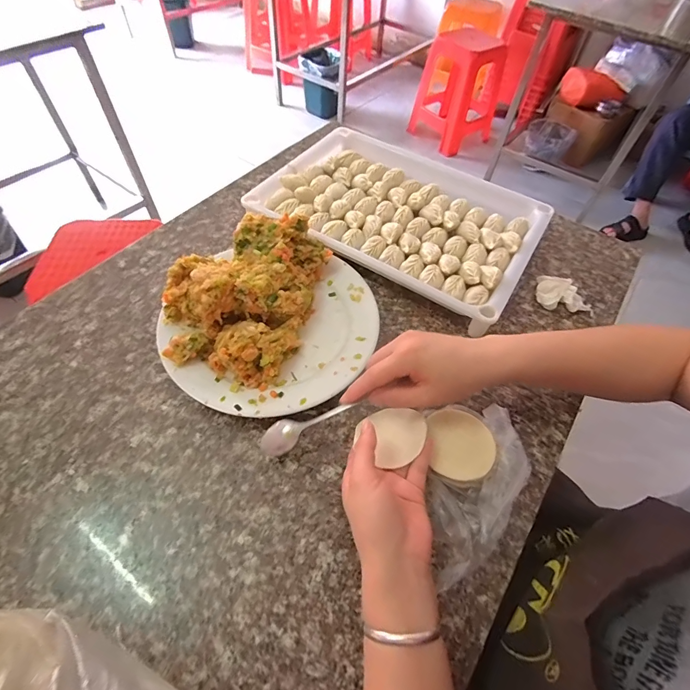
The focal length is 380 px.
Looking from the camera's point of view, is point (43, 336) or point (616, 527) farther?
point (43, 336)

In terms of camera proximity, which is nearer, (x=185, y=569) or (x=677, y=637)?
(x=677, y=637)

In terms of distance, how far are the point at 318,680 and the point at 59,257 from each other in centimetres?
99.5

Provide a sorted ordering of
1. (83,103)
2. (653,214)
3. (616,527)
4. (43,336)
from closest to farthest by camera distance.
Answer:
1. (616,527)
2. (43,336)
3. (83,103)
4. (653,214)

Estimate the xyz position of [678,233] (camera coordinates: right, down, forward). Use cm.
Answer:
(152.2, -50.5, 174.5)

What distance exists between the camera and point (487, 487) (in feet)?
1.17

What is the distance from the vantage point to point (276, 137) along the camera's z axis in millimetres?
2316

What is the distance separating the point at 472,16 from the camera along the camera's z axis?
6.906ft

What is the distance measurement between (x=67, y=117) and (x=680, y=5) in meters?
2.40

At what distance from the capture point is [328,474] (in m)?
0.38

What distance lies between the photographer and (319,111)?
2.20 meters

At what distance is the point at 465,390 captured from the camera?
336 mm

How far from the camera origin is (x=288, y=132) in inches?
90.13

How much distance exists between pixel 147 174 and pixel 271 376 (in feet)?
8.51

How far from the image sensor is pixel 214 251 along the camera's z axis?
548 millimetres

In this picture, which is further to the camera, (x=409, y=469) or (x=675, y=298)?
(x=675, y=298)

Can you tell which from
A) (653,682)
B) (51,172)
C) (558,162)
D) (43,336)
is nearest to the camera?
(653,682)

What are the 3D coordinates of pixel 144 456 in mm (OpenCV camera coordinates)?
(-198, 110, 381)

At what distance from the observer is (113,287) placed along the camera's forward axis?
1.619 feet

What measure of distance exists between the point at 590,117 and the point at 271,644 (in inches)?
95.33

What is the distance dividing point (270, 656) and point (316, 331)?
30.7 cm

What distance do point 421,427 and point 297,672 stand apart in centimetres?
21.8

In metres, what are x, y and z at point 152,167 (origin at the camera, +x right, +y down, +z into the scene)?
(-1.225, -1.126, 2.466)
